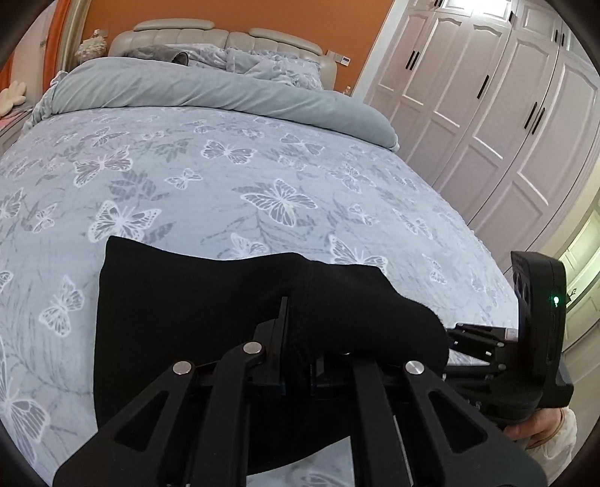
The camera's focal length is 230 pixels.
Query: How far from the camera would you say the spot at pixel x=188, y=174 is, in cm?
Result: Approx. 39.1 cm.
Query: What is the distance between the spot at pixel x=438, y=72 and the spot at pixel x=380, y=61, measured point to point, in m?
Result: Approx. 0.810 m.
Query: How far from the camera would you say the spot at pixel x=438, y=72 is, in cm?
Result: Approx. 123.0 cm.
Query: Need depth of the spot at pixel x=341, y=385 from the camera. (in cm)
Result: Approx. 6.2 cm.
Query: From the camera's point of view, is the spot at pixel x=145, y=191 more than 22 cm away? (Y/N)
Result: Y.
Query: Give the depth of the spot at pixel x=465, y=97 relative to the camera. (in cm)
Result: Approx. 108.7 cm.
